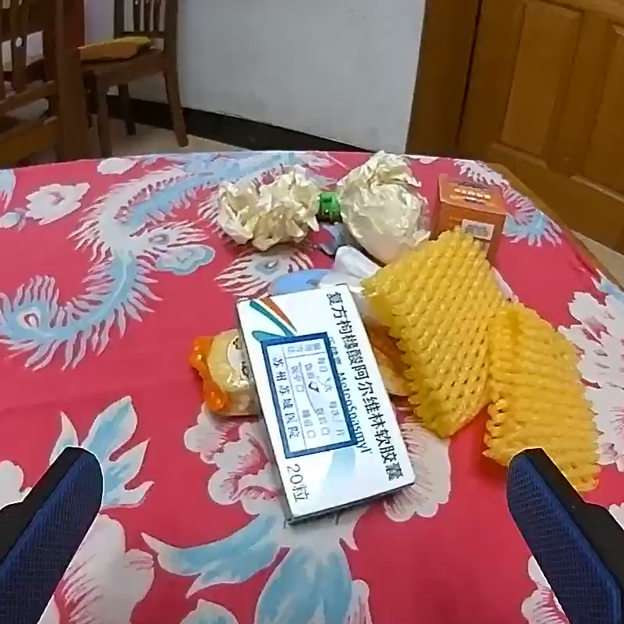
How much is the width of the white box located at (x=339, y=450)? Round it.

0.05 meters

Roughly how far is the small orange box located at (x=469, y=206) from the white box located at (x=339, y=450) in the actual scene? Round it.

0.19 meters

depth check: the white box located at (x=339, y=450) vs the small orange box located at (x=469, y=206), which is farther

the small orange box

